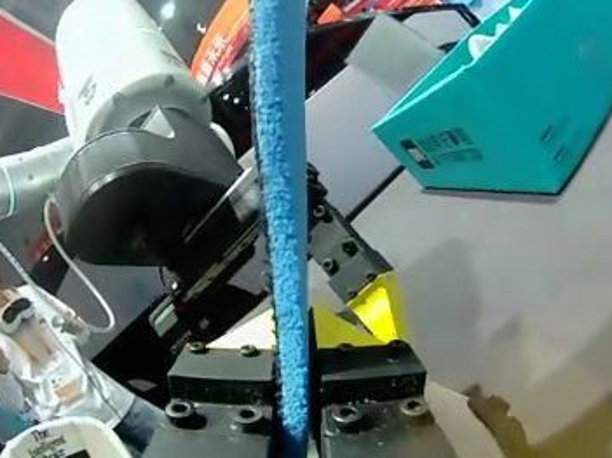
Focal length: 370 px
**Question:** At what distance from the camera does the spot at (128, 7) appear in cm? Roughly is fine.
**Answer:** 25 cm

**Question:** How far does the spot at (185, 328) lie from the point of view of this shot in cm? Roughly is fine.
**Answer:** 20 cm

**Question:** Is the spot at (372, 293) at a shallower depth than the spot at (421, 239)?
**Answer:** yes

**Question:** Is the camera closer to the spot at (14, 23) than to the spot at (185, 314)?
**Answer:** no

